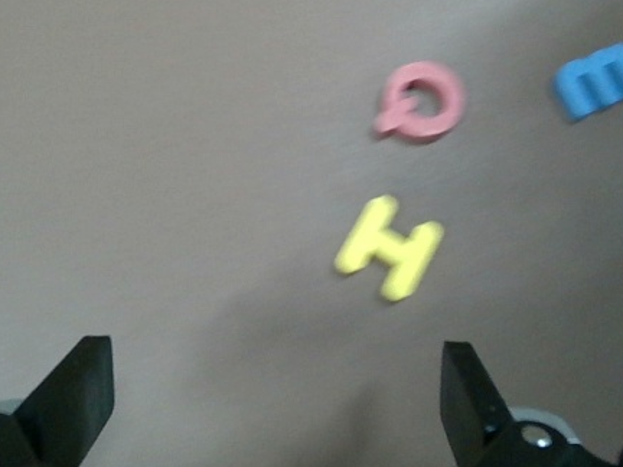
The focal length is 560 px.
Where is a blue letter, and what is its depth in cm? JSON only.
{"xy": [599, 79], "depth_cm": 23.6}
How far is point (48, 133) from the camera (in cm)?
22.6
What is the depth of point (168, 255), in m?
0.216
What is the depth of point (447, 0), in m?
0.252
